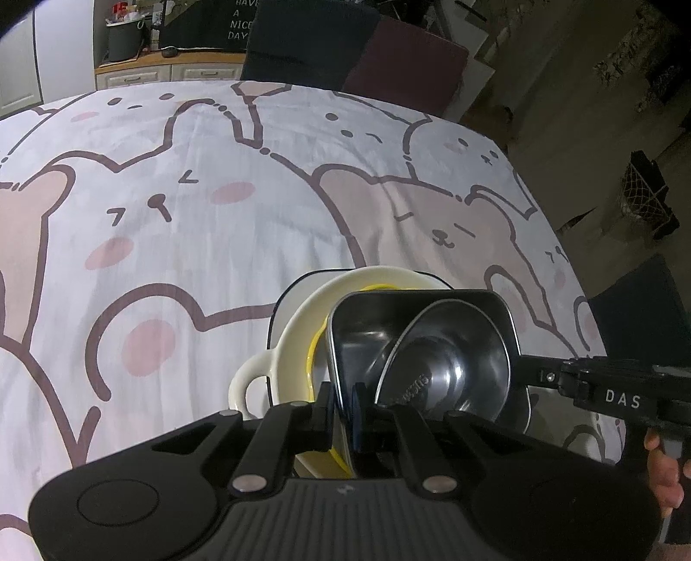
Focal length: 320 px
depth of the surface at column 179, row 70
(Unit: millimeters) 1316
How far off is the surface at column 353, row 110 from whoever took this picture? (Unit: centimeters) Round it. 46
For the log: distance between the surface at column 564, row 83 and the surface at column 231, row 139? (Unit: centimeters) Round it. 299
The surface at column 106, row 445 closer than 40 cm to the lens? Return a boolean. true
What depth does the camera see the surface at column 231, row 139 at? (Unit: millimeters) 344
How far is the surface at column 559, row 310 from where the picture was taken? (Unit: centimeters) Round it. 42
